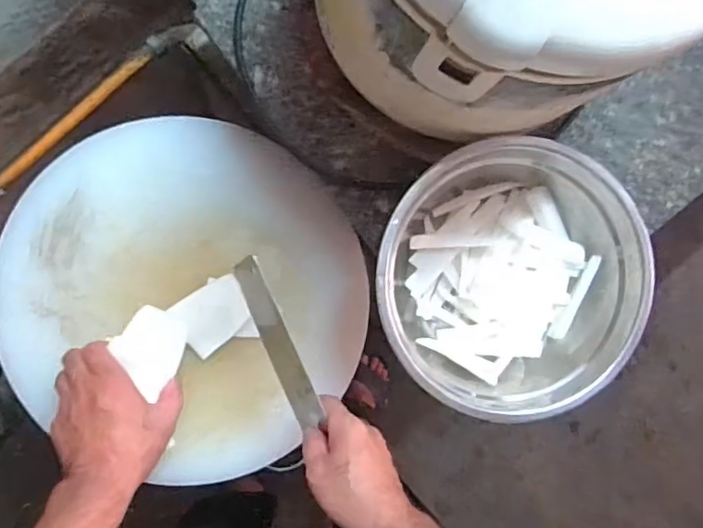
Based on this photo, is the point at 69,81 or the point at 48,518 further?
the point at 69,81

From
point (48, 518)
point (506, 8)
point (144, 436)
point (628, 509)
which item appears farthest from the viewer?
point (628, 509)

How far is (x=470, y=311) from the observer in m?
0.540

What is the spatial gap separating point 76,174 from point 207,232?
0.135 meters

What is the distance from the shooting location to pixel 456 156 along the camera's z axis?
0.482 meters

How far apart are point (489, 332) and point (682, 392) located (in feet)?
3.645

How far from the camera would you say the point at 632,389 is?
1402mm

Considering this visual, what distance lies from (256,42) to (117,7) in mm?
156

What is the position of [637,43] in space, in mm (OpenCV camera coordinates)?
(159, -122, 344)

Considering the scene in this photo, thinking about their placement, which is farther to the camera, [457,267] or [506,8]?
[457,267]

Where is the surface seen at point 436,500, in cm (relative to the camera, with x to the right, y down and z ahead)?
(19.6, 54.6, 131.5)

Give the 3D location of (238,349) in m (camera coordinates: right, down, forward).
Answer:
(-0.116, 0.089, 0.591)

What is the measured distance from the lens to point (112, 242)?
22.76 inches

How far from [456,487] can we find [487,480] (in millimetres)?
79

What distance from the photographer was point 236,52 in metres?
0.536

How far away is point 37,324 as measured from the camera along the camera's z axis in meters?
0.553

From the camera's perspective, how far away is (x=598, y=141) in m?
0.588

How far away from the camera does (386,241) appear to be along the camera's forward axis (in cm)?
47.9

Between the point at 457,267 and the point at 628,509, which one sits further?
the point at 628,509

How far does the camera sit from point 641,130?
59.7cm

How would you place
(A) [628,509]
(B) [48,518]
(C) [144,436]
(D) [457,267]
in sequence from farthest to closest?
(A) [628,509] > (D) [457,267] > (C) [144,436] > (B) [48,518]

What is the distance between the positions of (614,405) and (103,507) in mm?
1273

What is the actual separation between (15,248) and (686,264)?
1531mm
